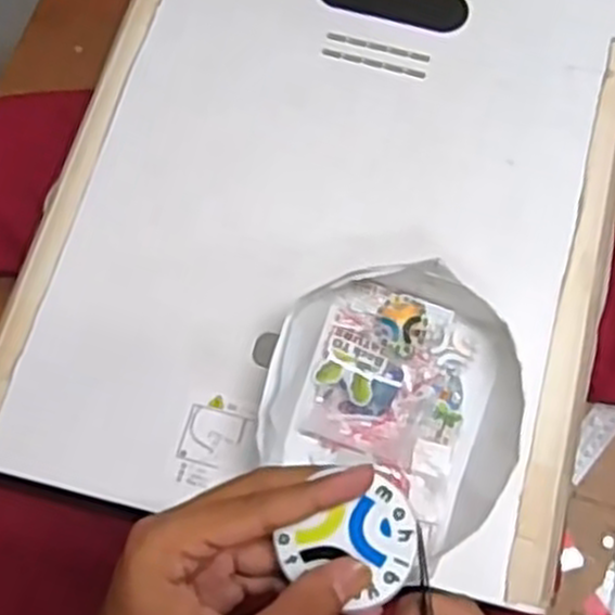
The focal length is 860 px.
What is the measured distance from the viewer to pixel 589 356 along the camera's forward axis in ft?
1.954

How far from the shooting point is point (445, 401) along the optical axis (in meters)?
0.565

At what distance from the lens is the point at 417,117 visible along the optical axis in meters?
0.641

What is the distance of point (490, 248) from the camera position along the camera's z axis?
23.99 inches

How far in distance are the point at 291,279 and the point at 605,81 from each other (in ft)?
0.956

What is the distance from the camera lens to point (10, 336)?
600mm

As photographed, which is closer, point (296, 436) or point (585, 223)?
point (296, 436)

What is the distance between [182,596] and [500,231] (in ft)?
1.194

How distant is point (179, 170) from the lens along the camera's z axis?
63.2 centimetres

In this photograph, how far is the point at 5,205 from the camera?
2.612 feet

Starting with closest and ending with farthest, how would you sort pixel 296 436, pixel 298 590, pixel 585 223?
1. pixel 298 590
2. pixel 296 436
3. pixel 585 223

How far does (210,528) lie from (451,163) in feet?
1.209

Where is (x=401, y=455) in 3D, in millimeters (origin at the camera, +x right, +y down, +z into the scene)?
(61, 95, 558)

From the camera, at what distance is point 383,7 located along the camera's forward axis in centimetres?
67.0

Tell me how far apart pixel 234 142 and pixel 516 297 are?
0.776 feet

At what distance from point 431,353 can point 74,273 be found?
0.256 metres

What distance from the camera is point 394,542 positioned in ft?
1.208

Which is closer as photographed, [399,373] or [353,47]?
[399,373]

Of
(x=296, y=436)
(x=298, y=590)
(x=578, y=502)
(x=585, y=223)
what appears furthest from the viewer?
(x=578, y=502)

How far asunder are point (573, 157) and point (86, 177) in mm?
362

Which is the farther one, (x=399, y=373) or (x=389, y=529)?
(x=399, y=373)

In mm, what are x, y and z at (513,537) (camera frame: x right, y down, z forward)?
(132, 147, 551)

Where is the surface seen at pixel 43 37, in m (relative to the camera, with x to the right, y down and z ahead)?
(-0.262, -0.269, 0.853)
